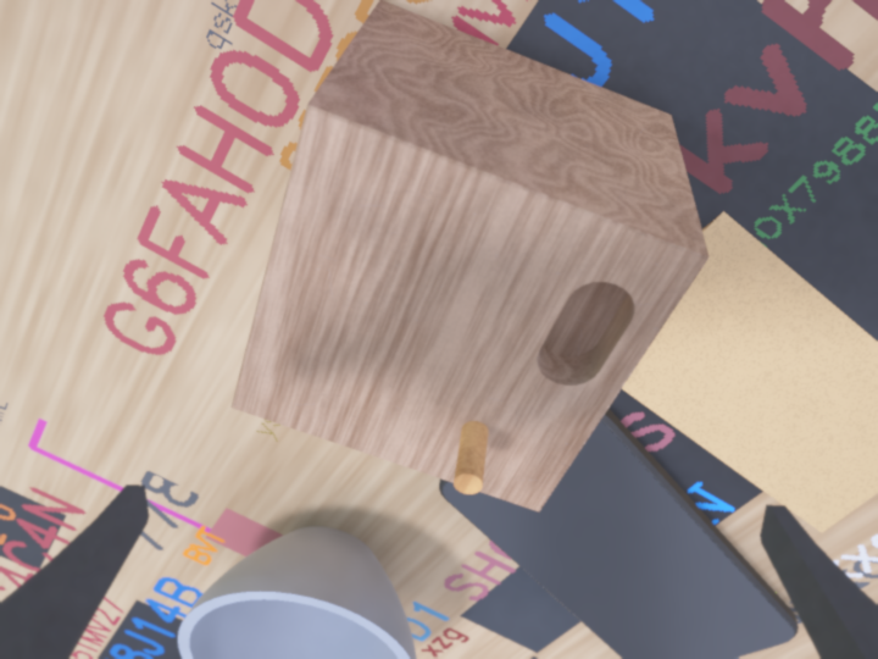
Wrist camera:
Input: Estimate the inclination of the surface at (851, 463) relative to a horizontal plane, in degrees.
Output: 9°
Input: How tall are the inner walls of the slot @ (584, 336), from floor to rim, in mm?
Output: 11 millimeters
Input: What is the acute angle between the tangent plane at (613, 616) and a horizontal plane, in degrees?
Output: 0°
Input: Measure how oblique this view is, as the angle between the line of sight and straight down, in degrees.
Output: 37°
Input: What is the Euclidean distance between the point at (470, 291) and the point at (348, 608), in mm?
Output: 160 millimeters
